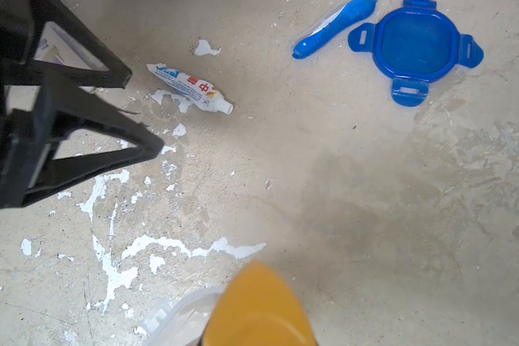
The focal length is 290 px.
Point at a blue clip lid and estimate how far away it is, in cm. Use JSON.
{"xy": [415, 42], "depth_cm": 30.1}
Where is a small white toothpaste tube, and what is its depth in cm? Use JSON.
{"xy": [199, 90], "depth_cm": 30.7}
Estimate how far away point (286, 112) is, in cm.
30.3
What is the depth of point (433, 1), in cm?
31.4
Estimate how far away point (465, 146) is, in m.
0.273
